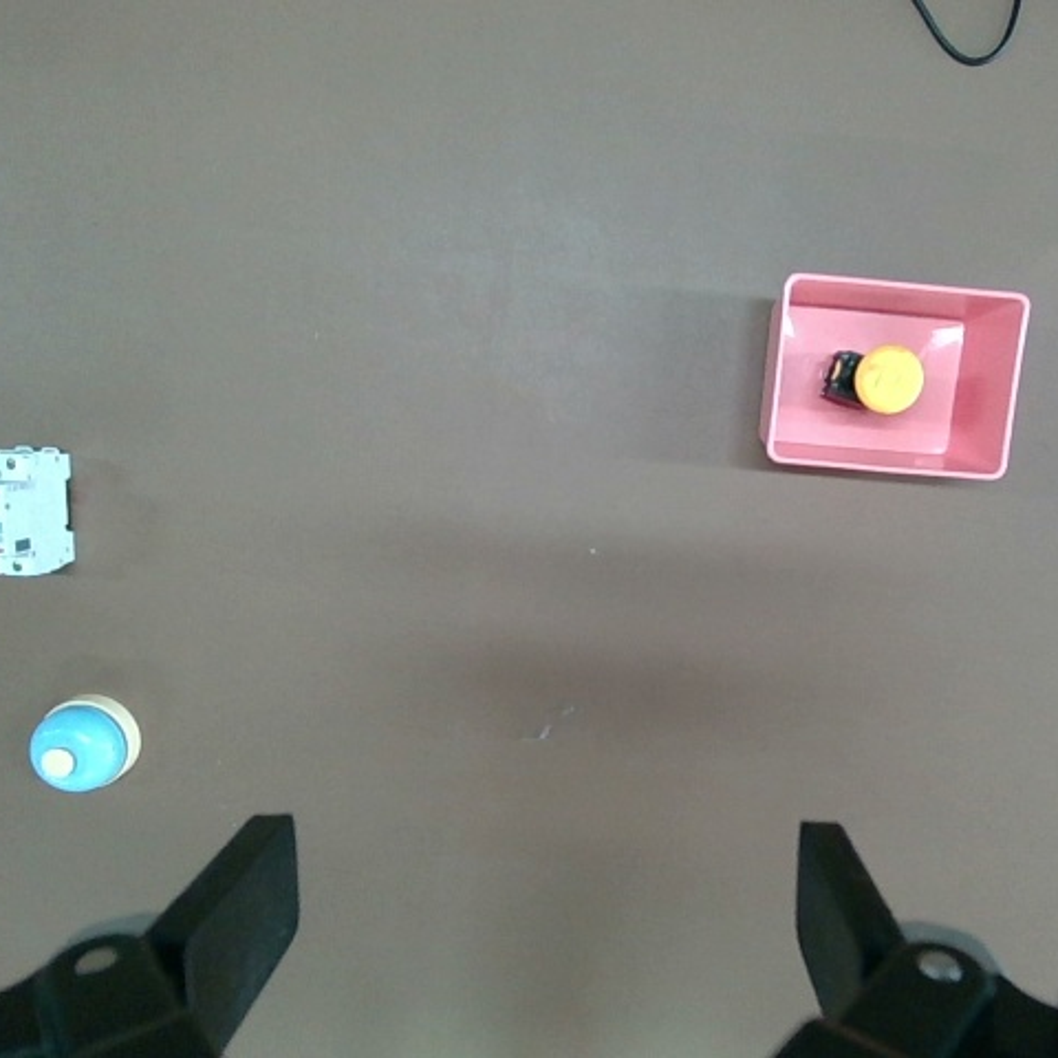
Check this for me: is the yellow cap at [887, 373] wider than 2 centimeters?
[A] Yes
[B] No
[A]
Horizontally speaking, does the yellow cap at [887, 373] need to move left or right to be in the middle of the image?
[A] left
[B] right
[A]
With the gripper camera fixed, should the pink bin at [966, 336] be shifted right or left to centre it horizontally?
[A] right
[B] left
[B]
